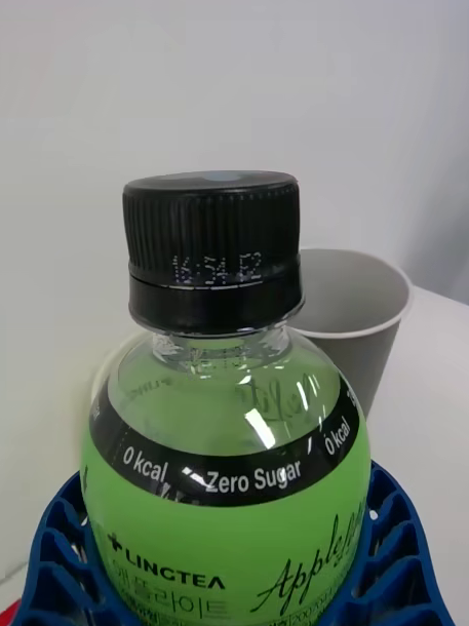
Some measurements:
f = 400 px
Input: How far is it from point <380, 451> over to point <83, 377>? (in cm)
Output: 41.4 centimeters
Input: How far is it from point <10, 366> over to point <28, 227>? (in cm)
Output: 13.0 centimeters
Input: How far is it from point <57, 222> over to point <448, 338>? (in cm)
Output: 69.3 centimeters
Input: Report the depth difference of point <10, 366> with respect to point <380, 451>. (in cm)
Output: -19.9 centimeters
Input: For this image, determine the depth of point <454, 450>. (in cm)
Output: 55.7 centimeters
